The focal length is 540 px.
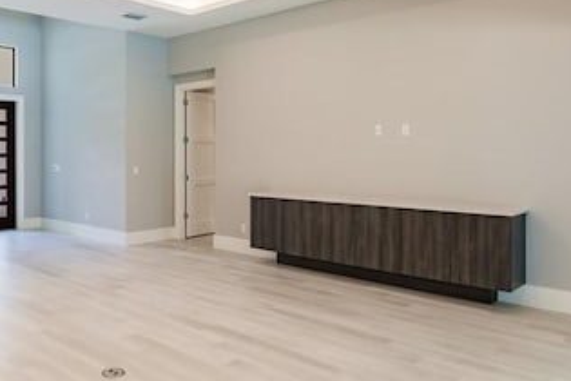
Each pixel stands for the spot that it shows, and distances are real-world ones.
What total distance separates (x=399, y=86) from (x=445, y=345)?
2.78 meters

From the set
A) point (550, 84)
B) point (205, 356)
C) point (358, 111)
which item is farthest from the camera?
point (358, 111)

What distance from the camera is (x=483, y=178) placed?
17.6 feet

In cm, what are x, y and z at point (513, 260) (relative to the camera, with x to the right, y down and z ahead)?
(185, 56, 487)

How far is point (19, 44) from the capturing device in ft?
28.2

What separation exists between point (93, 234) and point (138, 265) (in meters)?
2.23

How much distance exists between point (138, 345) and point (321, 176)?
130 inches

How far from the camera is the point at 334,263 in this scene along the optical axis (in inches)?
245

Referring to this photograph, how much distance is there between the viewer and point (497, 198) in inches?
208

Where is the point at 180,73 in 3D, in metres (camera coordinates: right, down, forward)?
(-1.61, -1.78, 7.92)

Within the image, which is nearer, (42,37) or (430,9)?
(430,9)

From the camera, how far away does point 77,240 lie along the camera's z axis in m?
7.92

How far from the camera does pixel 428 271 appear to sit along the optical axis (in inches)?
208

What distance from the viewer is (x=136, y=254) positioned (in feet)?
22.7

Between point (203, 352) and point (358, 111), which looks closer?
point (203, 352)

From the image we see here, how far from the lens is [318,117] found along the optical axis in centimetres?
645

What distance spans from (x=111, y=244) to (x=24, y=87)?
11.3 feet

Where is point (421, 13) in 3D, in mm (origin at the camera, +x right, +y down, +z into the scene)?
(1330, -1796, 5601)

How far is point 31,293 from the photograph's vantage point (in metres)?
4.94

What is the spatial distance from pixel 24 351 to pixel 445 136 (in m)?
4.21

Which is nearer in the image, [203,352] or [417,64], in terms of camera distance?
[203,352]

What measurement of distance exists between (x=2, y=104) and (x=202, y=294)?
5.93 metres

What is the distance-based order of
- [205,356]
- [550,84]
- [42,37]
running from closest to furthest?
[205,356] → [550,84] → [42,37]
